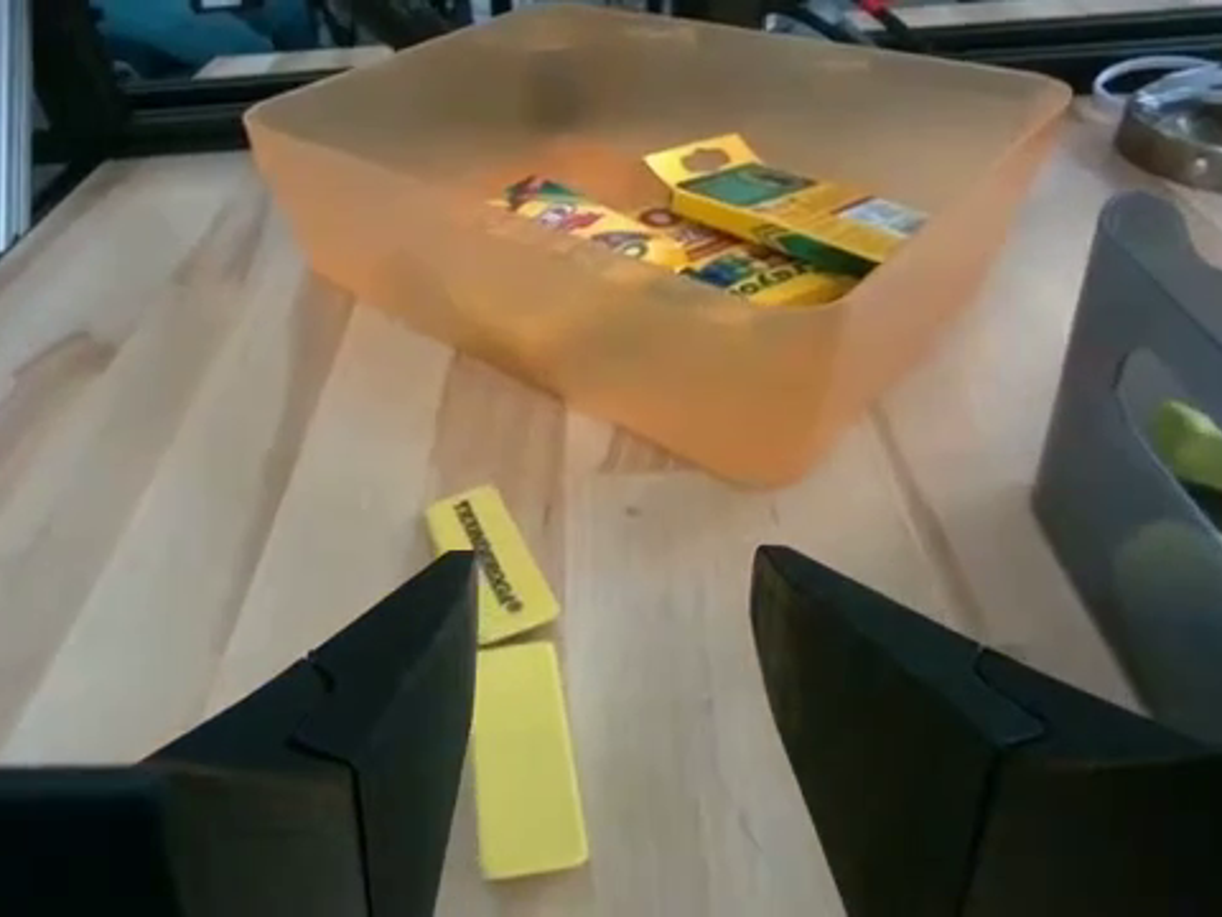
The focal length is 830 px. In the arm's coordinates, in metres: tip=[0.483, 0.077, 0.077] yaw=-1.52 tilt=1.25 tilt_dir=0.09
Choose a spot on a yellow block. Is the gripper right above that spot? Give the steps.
Yellow block: pixel (469, 520)
Where the gripper would land: (656, 880)
Error right in the picture ≈ -0.041 m
Error up in the picture ≈ 0.090 m
Picture right, in the arm's axes = (cos(yaw), sin(yaw)) = (cos(-1.52), sin(-1.52)) = (0.051, -0.999)
Picture up, in the arm's axes = (-sin(yaw), cos(yaw)) = (0.999, 0.051)
Move = error right · picture right + error up · picture up = -0.041 · (0.051, -0.999) + 0.090 · (0.999, 0.051) = (0.088, 0.046) m
Target = tip + move = (0.483, 0.077) + (0.088, 0.046) = (0.571, 0.123) m
Length of the move = √(0.088² + 0.046²) = 0.099 m
Lined up (within 0.02 m)? 0.099 ≥ 0.02, so no
